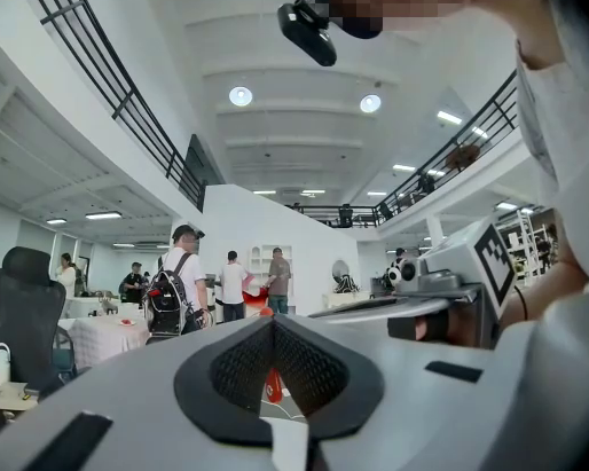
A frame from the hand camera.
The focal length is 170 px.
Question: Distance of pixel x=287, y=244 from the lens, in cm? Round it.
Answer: approximately 401 cm

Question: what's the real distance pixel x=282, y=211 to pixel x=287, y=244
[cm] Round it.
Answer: approximately 85 cm

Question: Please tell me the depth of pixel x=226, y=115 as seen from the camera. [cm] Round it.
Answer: approximately 430 cm

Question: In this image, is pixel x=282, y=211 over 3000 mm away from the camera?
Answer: yes

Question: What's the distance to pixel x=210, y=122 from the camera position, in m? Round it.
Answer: approximately 3.98 m

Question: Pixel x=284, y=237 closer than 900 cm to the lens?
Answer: yes

